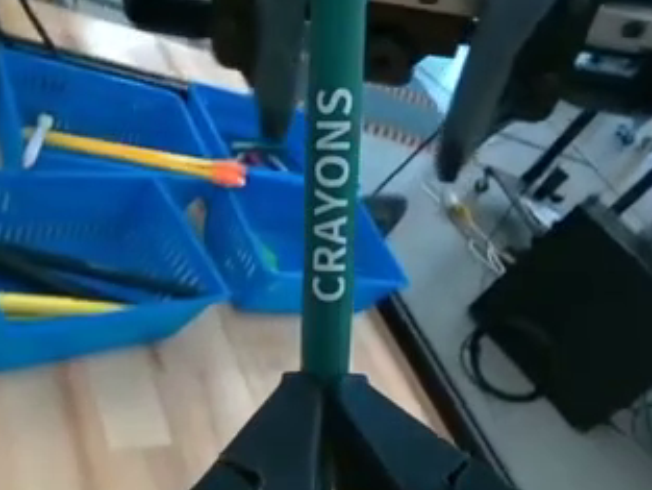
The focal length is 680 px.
Q1. am i right that pixel [317, 290] is further from camera than pixel [17, 147]
(Y/N)
A1. N

Q2. Now determine: pixel [625, 238] or the green crayon at [332, 136], which is farther from the camera?
A2. Pixel [625, 238]

Q3. depth from camera for pixel [142, 172]
Use cm.
A3. 46.2 cm

Q4. Estimate depth: pixel [115, 409]. Use cm.
A4. 37.9 cm

Q5. the depth at pixel [23, 453] (cm)?
A5. 32.8 cm

